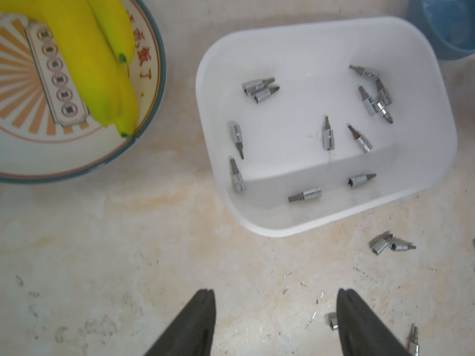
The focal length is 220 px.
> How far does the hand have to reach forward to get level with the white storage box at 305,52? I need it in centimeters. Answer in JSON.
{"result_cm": 18.7}
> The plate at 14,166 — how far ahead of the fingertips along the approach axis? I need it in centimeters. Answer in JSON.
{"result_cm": 10.0}
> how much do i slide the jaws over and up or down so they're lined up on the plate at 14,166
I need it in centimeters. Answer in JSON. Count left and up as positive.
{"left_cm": 20.9, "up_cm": 0.6}
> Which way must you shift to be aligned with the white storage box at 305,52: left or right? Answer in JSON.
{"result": "right"}
